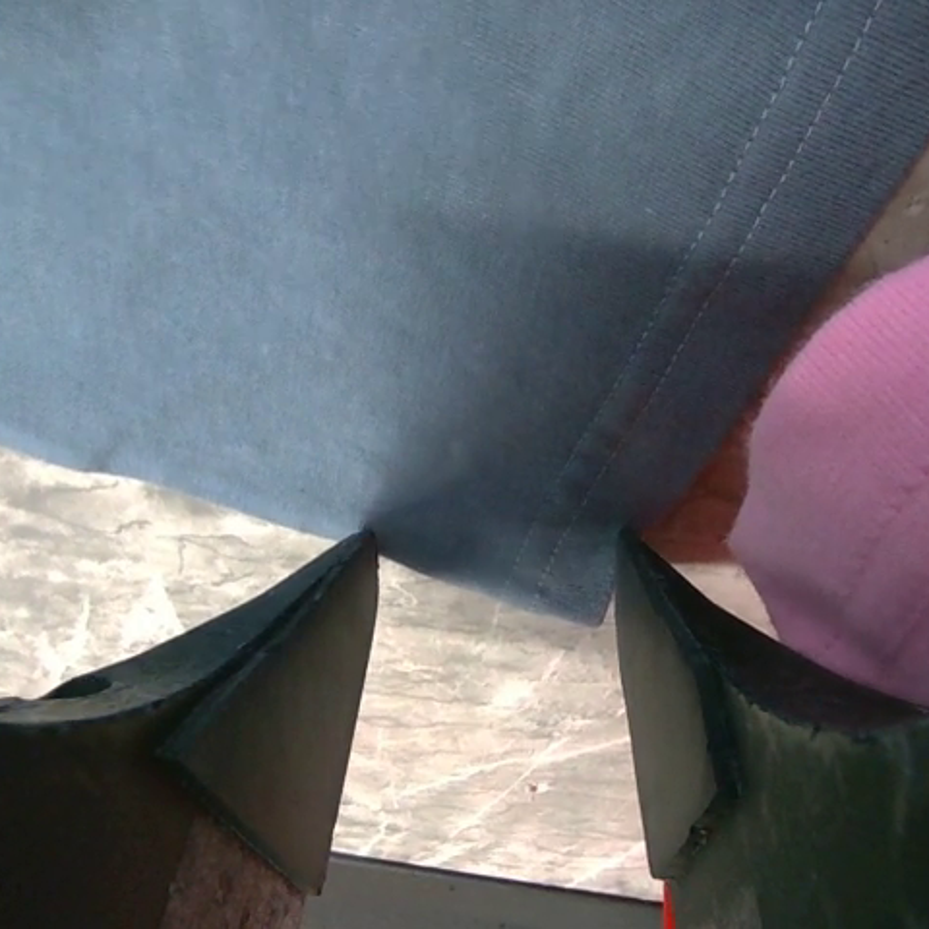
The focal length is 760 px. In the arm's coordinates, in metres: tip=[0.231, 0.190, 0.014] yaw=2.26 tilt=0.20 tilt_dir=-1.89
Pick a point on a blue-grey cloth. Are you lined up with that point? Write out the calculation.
Blue-grey cloth: pixel (442, 275)
Going straight down, the gripper lands at: (496, 535)
Offset right in the image ~ -0.006 m
Offset up in the image ~ 0.057 m
Image right, in the arm's axes = (cos(yaw), sin(yaw)) = (cos(2.26), sin(2.26)) = (-0.636, 0.772)
Image up, in the arm's axes = (-sin(yaw), cos(yaw)) = (-0.772, -0.636)
Move = offset right * image right + offset up * image up = -0.006 * (-0.636, 0.772) + 0.057 * (-0.772, -0.636) = (-0.040, -0.041) m
New position = tip + move = (0.231, 0.190) + (-0.040, -0.041) = (0.191, 0.149) m
Distance to move = sqrt((-0.040)**2 + (-0.041)**2) = 0.057 m
Lined up (within 0.02 m)? 0.057 >= 0.02, so no
